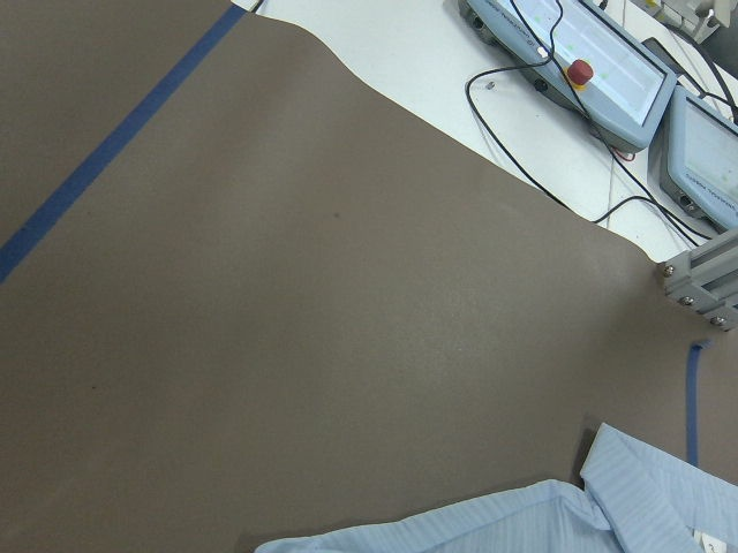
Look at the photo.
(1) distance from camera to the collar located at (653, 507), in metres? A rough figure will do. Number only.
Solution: 0.32
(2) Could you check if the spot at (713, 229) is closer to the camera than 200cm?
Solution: Yes.
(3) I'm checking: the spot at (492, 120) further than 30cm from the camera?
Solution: Yes.
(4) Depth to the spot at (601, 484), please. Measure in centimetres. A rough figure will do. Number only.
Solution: 31
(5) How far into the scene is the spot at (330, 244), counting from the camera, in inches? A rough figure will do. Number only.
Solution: 12
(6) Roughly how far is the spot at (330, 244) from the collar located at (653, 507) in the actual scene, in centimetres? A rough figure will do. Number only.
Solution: 24
